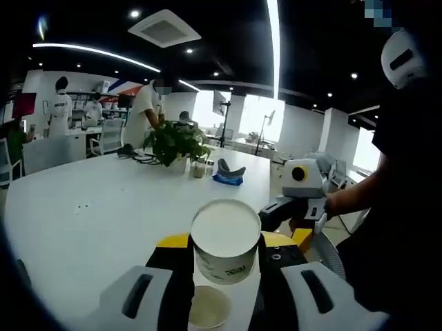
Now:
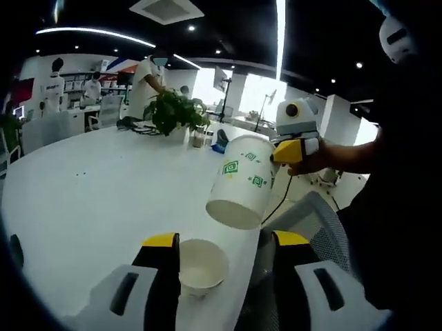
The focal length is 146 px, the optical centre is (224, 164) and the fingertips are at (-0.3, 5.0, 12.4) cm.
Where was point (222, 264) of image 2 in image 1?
[225, 307]
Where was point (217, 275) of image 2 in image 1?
[220, 317]
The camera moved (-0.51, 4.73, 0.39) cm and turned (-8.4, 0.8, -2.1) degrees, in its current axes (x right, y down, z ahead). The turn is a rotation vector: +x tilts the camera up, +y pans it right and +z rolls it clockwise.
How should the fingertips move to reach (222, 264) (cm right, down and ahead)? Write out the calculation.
In image 1: (225, 307)
Lens distortion: too large to triangulate
Depth ≈ 15.2 cm
Right of the camera ≈ -0.2 cm
Down from the camera ≈ 12.5 cm
From the fingertips = (right, down, depth) - fingertips = (-0.2, 12.5, 15.2) - (-0.3, 5.0, 12.4) = (0.1, 7.5, 2.8) cm
Between the fingers? no
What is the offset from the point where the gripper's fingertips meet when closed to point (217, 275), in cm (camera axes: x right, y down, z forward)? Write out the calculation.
In image 1: (220, 317)
Lens distortion: too large to triangulate
Depth ≈ 13.8 cm
Right of the camera ≈ -0.8 cm
Down from the camera ≈ 13.3 cm
From the fingertips = (right, down, depth) - fingertips = (-0.8, 13.3, 13.8) - (-0.3, 5.0, 12.4) = (-0.5, 8.3, 1.4) cm
Between the fingers? no
